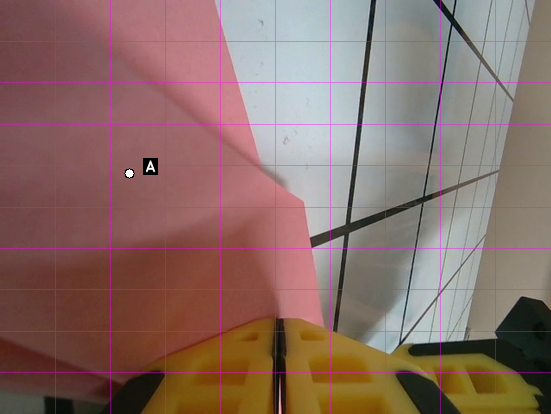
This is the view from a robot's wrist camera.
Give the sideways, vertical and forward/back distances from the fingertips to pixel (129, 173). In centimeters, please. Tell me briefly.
Travel 2.5 cm left, 5.3 cm up and 1.7 cm back.
